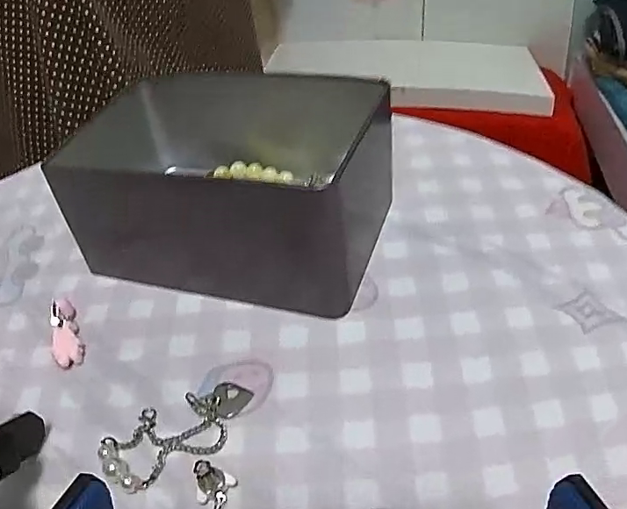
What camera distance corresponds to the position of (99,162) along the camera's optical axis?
0.867 feet

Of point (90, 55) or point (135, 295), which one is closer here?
point (135, 295)

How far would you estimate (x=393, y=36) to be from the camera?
1.295 meters

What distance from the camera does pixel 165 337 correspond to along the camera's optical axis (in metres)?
0.233

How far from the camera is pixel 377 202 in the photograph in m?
0.251

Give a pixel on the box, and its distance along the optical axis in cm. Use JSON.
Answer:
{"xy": [226, 232], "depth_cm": 21.4}

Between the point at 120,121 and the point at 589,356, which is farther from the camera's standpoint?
the point at 120,121

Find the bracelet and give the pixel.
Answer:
(164, 448)

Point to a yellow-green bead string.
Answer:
[252,171]

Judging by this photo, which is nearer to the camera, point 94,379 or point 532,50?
point 94,379

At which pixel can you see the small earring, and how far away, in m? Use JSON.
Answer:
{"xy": [212, 483], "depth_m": 0.179}

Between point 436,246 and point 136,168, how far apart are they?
0.171 metres

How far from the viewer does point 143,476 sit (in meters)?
0.183

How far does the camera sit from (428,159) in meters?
0.312

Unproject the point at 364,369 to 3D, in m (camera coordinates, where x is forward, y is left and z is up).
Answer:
(0.210, -0.020, -0.045)

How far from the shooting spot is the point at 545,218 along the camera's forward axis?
0.266 m

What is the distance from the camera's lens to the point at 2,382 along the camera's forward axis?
22.3 centimetres

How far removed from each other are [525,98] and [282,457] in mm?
1038

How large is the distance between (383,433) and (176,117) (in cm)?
21.0

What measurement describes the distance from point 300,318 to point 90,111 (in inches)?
21.30

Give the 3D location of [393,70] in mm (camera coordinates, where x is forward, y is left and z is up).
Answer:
(1141, -172, 408)

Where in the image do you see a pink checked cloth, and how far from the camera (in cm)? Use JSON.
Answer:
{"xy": [507, 373], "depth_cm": 20.0}
